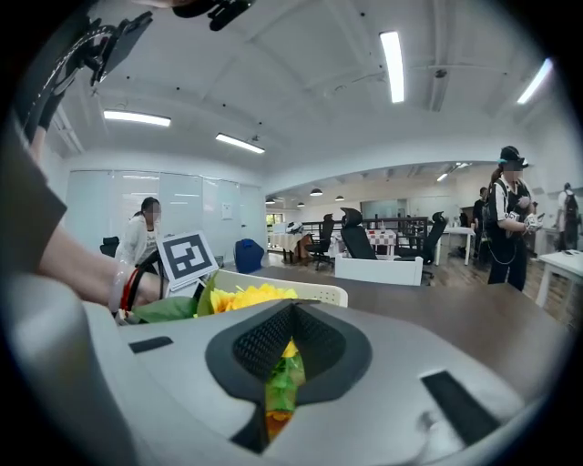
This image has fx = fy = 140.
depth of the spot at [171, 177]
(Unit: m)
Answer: 2.522 meters
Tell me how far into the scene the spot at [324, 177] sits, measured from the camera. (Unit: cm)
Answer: 351.4 centimeters
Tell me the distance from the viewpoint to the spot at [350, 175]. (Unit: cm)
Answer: 318.4 centimeters
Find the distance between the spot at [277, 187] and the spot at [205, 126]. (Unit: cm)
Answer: 279.5 centimeters
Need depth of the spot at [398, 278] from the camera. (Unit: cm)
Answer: 44.4 centimeters
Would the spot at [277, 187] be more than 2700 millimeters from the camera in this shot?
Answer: yes
